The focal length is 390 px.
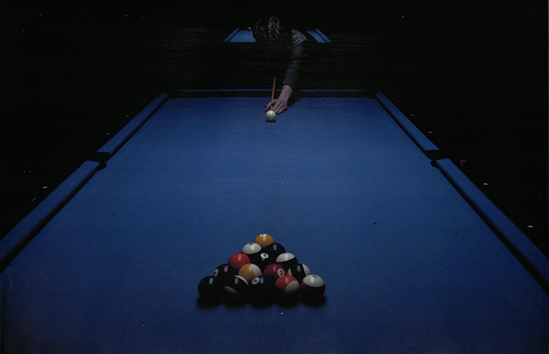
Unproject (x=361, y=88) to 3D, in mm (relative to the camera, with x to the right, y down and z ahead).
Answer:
(832, -839, 3754)

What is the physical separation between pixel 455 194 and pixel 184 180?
1294mm

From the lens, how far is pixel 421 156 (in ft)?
7.29

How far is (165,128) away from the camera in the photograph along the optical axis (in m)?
2.80

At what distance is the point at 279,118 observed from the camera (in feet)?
9.99

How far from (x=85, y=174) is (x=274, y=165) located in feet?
3.16

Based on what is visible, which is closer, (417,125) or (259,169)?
(259,169)

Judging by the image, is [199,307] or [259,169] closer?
[199,307]

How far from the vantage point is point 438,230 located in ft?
5.06

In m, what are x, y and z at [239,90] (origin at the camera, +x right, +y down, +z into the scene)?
(-0.33, -0.81, 3.70)

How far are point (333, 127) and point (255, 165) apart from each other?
2.93 feet

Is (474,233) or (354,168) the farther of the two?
(354,168)

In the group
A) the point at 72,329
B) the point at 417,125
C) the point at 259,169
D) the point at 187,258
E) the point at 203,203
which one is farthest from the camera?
the point at 417,125

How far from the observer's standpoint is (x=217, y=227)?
1.55m

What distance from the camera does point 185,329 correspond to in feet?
3.46

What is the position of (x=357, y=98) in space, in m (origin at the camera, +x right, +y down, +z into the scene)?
(0.76, -0.73, 3.63)

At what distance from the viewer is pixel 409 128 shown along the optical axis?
8.59 feet

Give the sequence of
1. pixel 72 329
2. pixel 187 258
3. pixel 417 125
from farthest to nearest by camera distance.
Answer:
pixel 417 125, pixel 187 258, pixel 72 329

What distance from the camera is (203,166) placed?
215 centimetres

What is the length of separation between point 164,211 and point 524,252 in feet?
4.46

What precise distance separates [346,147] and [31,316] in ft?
5.94

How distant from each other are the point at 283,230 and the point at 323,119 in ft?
5.43

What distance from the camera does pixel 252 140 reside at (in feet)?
8.29
